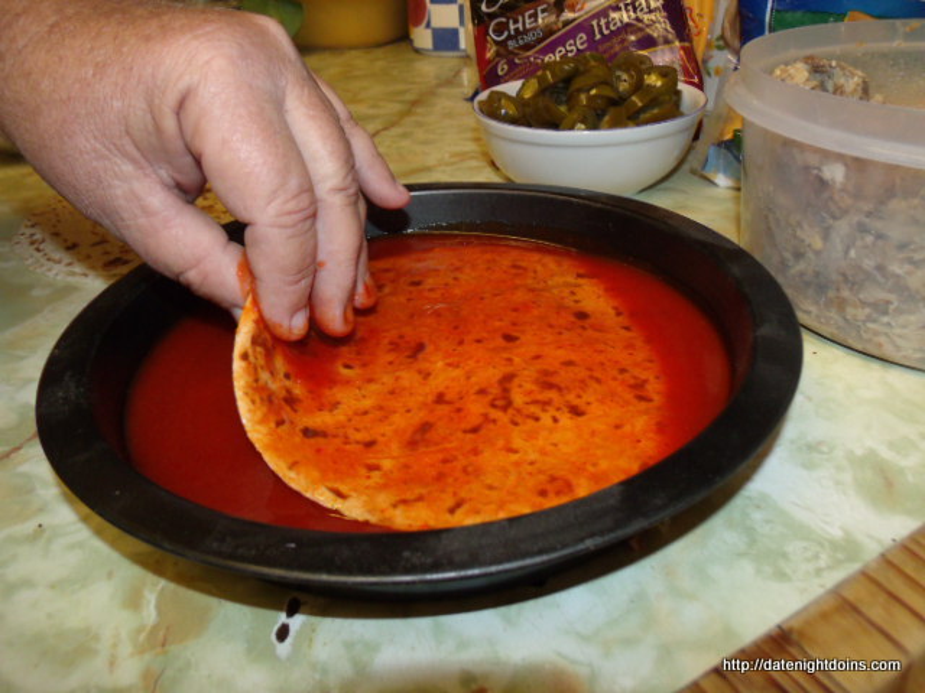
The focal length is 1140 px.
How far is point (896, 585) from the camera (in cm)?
39.4
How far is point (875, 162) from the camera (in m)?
0.458
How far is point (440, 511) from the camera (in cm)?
41.0
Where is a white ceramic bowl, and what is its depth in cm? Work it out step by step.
Pixel: (591, 147)
Opposite edges: (490, 153), (690, 145)
Apparent size = √((690 - 490)² + (153 - 145)²) = 200 px
True size ≈ 11.0 cm
Depth = focal length · true size / apparent size = 1140 · 11.0 / 200 = 62.7 cm
